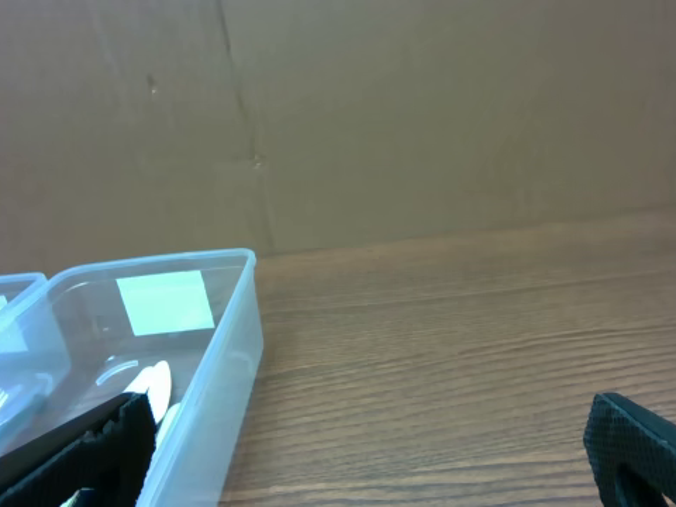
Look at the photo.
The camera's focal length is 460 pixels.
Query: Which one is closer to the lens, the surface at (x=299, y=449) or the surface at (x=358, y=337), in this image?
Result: Looks like the surface at (x=299, y=449).
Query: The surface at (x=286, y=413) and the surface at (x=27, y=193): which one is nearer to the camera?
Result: The surface at (x=286, y=413) is the nearer one.
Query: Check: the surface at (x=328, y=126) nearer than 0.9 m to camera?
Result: yes
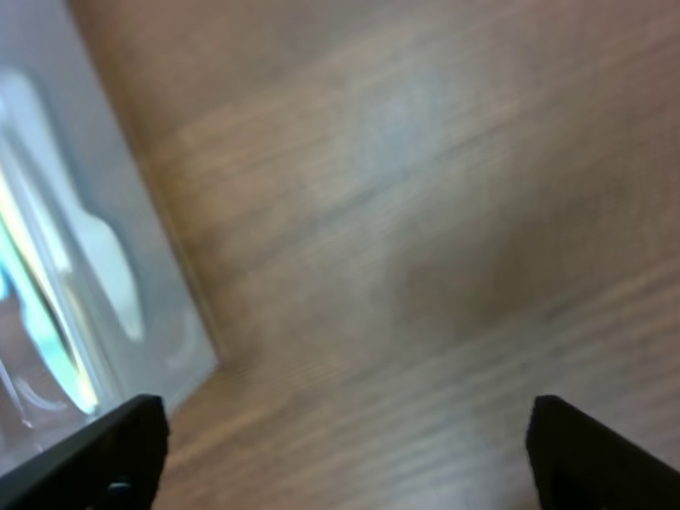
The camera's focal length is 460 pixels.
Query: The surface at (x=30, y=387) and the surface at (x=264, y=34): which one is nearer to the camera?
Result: The surface at (x=264, y=34) is the nearer one.
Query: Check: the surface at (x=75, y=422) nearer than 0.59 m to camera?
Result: yes
